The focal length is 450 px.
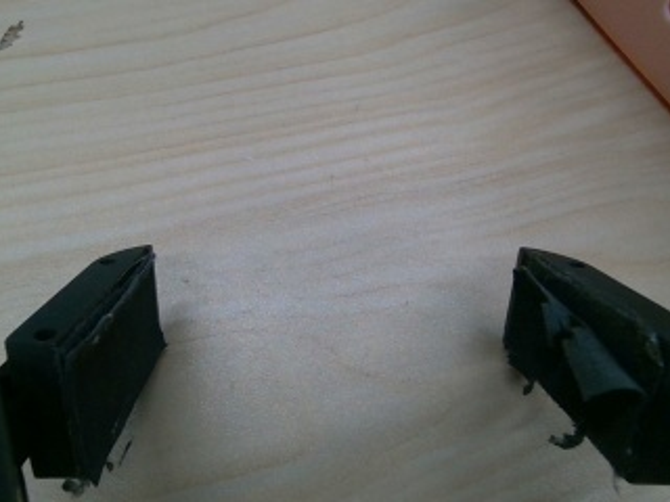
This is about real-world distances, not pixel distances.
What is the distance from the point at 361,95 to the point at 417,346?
0.079 metres

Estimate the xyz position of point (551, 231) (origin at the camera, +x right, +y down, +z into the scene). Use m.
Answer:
(0.055, -0.005, 0.121)

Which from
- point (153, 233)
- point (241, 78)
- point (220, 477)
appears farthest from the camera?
point (241, 78)

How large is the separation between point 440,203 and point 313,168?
0.036 meters

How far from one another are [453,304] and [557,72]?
0.301 feet

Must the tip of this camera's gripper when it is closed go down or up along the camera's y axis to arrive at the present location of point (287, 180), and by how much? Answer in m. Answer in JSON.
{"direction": "up", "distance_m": 0.026}

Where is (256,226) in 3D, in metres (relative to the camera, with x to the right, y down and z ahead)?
(-0.020, -0.006, 0.116)

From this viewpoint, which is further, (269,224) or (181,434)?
(269,224)

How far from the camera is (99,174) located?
0.394 feet

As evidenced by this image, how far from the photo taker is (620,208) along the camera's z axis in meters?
0.125

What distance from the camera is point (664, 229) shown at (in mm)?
123

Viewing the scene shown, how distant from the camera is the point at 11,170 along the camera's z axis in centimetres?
11.9

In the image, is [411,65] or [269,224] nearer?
[269,224]

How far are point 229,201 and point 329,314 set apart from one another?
0.041 meters

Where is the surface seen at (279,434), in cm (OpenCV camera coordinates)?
(-1.1, 3.8, 9.2)

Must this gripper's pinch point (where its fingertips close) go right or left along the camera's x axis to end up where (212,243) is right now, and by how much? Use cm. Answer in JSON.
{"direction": "left", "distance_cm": 3.1}

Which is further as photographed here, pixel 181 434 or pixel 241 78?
pixel 241 78

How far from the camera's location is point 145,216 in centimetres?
11.5

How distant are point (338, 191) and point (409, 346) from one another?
0.147 feet

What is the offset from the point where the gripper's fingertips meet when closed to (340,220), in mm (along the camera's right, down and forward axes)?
(2, -14, 5)

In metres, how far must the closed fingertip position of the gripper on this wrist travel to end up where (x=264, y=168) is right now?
0.037

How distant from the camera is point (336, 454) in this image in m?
0.091

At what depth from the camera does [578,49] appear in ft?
0.514

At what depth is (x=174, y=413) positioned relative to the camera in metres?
0.092

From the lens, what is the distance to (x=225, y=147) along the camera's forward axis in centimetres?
12.8

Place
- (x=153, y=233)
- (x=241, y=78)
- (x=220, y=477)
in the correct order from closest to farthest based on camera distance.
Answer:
(x=220, y=477)
(x=153, y=233)
(x=241, y=78)
